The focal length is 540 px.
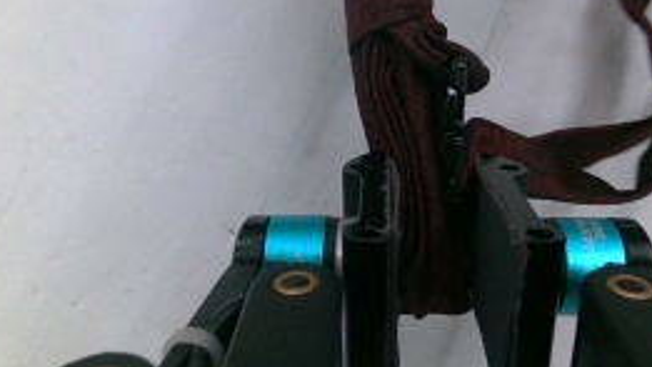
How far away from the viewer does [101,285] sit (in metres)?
0.142

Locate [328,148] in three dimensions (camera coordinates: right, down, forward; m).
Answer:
(0.001, -0.009, 0.144)

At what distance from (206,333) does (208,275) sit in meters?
0.073

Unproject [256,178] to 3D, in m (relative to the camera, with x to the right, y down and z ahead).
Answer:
(-0.018, -0.001, 0.144)

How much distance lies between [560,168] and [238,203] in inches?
3.15

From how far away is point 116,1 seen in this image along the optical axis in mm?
160

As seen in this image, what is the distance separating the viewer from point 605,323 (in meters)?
0.058

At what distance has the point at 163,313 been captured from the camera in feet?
0.454

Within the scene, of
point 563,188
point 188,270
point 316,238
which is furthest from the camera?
point 188,270

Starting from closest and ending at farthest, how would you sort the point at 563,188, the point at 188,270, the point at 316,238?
1. the point at 316,238
2. the point at 563,188
3. the point at 188,270

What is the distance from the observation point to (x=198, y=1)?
15.8cm

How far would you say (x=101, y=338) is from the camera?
138 mm

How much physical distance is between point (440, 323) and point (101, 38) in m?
0.121

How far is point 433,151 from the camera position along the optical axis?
0.290ft

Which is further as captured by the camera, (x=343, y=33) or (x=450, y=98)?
(x=343, y=33)

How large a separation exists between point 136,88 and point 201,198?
0.122 feet

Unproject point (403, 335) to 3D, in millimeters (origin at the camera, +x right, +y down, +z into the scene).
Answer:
(19, 37, 131)

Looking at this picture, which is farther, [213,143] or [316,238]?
[213,143]

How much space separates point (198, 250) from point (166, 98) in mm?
43

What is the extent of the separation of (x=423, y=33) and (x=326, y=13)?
0.233 ft

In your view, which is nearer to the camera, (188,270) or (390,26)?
(390,26)

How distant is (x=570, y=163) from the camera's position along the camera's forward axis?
12.4cm

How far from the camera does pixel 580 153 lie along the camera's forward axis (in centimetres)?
12.7
